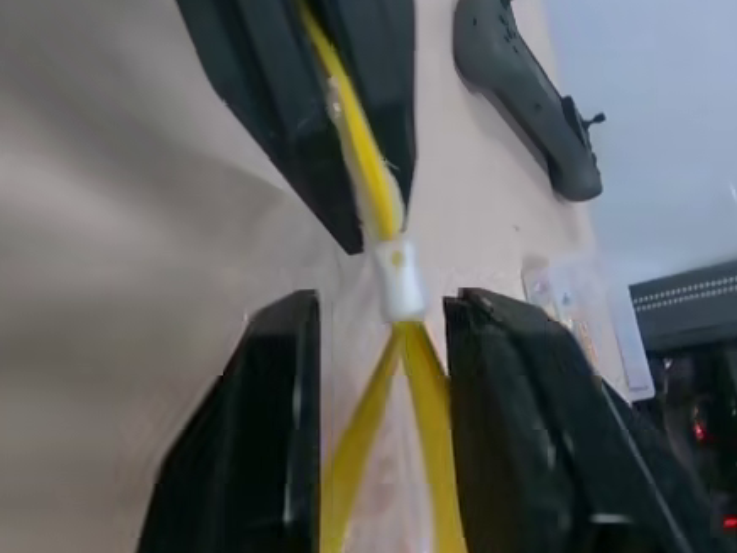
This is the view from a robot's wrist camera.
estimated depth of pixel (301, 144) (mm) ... 122
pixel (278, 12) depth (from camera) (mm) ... 112
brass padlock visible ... No
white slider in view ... Yes
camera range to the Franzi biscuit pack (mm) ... Not visible
